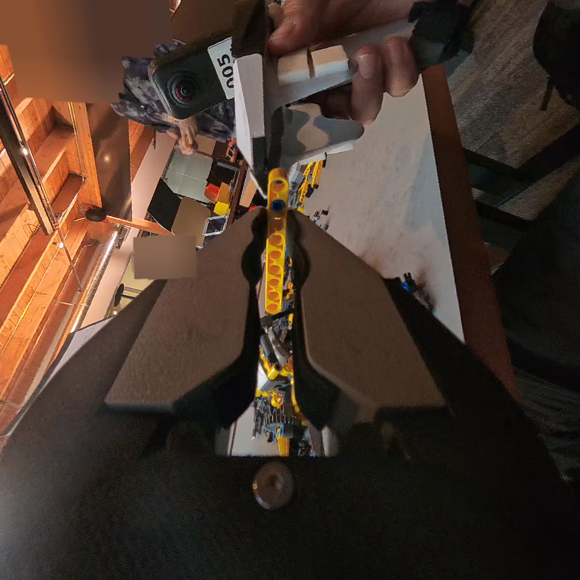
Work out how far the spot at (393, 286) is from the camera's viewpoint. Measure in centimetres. Somewhere near 9.5 cm.
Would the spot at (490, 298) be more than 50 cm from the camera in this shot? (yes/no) No
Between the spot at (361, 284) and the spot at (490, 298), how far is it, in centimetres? Just about 16.8 cm.
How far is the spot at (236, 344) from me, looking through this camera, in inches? The depth is 3.1 in.
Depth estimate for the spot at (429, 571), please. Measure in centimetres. Estimated at 4.8 cm.
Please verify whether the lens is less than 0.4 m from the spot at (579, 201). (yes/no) Yes
